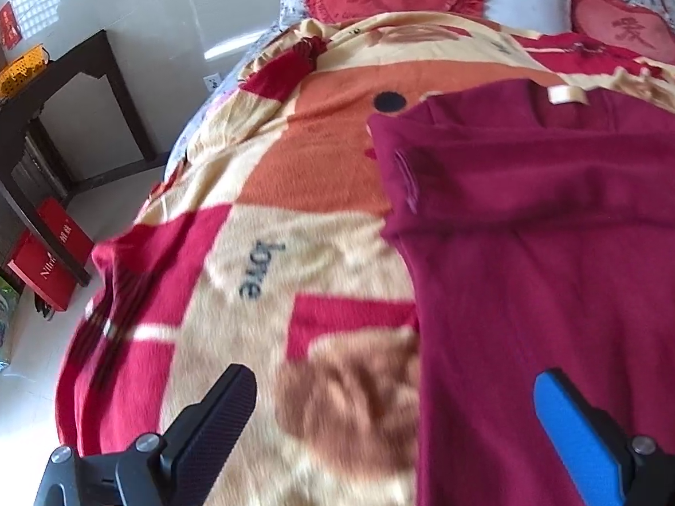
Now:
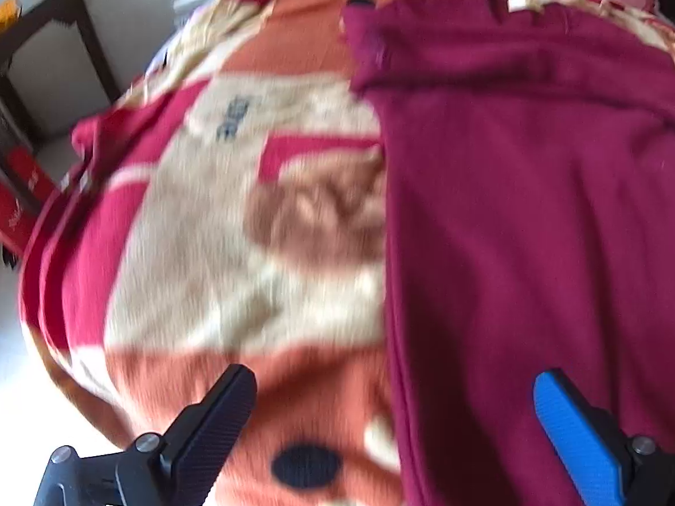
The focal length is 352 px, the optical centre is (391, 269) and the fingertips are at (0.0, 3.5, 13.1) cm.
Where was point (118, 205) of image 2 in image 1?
[146, 367]
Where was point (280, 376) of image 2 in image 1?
out of view
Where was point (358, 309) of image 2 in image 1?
out of view
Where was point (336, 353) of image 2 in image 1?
out of view
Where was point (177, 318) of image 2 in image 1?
[219, 504]
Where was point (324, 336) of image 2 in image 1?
out of view
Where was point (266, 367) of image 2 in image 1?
out of view
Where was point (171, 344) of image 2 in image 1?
out of view
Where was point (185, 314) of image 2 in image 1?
[227, 500]
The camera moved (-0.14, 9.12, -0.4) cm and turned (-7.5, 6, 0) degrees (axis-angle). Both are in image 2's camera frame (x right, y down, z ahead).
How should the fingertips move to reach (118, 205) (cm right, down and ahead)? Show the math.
In image 1: (146, 367)
Lens distortion: too large to triangulate
Estimated depth: about 19.2 cm
Right of the camera: about -19.4 cm
Down from the camera: about -4.6 cm
Offset = (right, down, depth) - fingertips = (-19.4, -4.6, 19.2) - (0.0, 3.5, 13.1) = (-19.4, -8.1, 6.1) cm
Between the fingers? no
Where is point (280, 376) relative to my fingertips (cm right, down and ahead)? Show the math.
In image 1: out of view, so can't triangulate
Estimated depth: about 14.6 cm
Right of the camera: about -4.9 cm
Down from the camera: about 4.8 cm
Offset = (right, down, depth) - fingertips = (-4.9, 4.8, 14.6) - (0.0, 3.5, 13.1) = (-4.9, 1.3, 1.5) cm
Between the fingers? maybe
